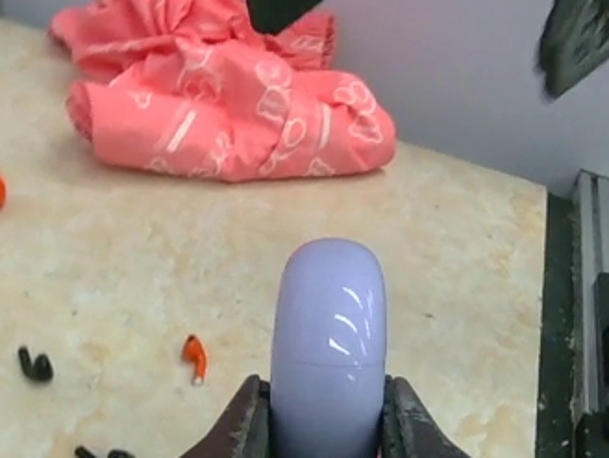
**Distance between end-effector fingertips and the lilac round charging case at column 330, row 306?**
approx. 0.032 metres

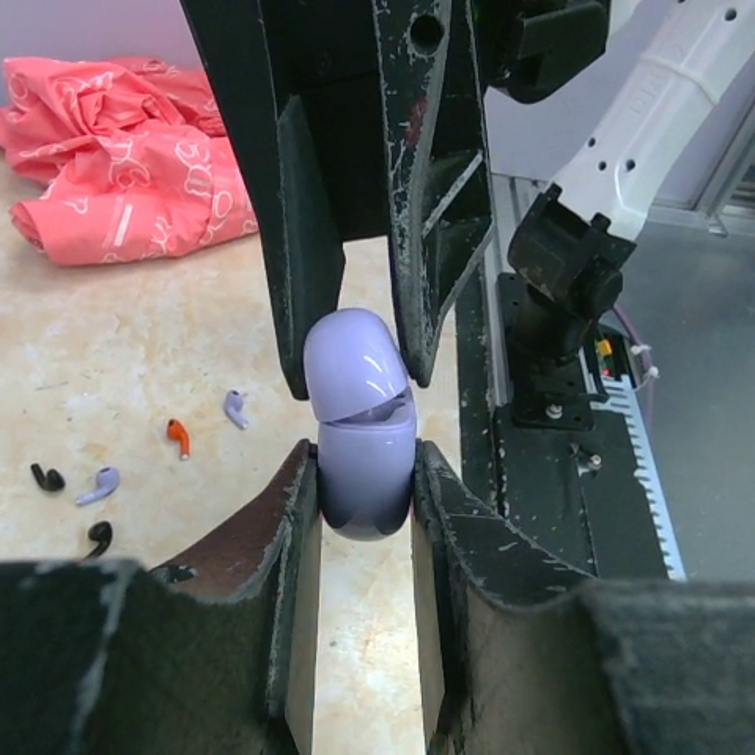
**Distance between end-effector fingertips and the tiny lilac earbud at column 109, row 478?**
approx. 0.339 metres

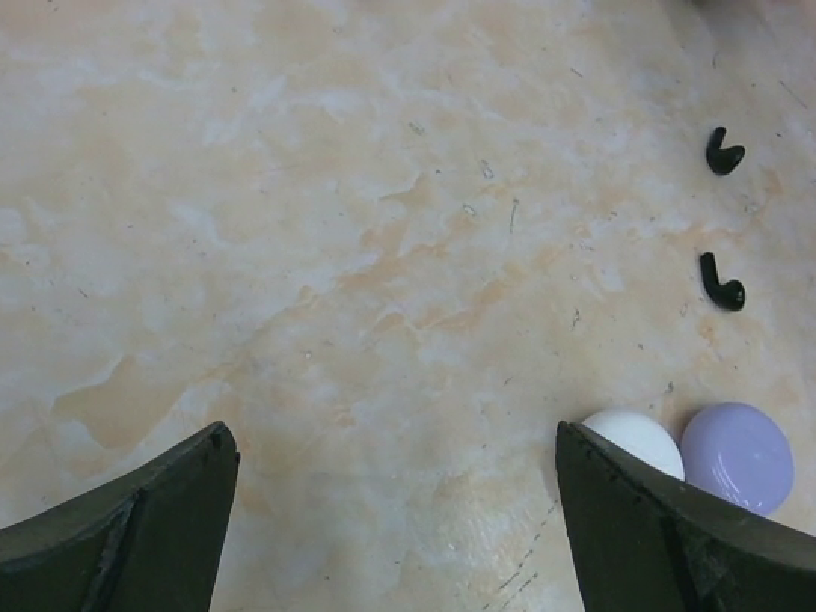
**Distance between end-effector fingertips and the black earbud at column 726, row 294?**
approx. 0.216 metres

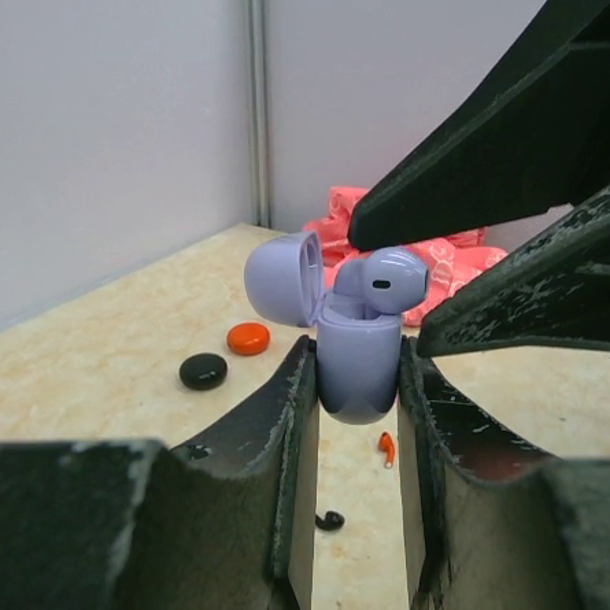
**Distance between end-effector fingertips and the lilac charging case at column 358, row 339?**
approx. 0.032 metres

